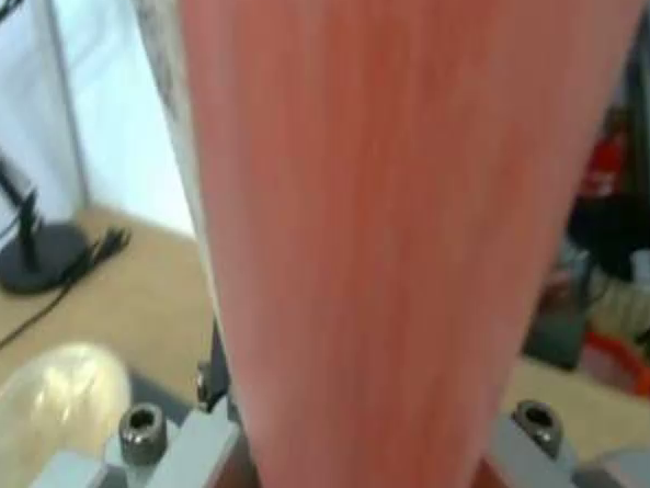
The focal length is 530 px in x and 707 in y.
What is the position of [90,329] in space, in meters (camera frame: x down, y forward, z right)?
(0.086, 0.678, -0.315)

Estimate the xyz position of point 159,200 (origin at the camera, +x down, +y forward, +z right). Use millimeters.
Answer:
(-55, 862, -276)

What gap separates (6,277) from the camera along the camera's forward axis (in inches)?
28.67

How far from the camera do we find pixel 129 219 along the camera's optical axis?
0.89 metres

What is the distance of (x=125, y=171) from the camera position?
0.88 m

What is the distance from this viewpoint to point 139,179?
873 millimetres

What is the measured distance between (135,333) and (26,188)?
26.4 centimetres

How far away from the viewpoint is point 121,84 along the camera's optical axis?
0.82 metres

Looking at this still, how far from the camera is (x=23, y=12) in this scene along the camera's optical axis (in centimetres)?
83.3

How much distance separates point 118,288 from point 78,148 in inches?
11.60

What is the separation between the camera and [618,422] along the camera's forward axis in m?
0.56

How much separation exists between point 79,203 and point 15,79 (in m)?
0.20

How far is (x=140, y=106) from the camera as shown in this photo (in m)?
0.82

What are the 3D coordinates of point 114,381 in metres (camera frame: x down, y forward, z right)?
(0.103, 0.509, -0.211)

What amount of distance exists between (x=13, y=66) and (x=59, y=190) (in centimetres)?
18.0

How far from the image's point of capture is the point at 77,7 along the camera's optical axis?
818mm
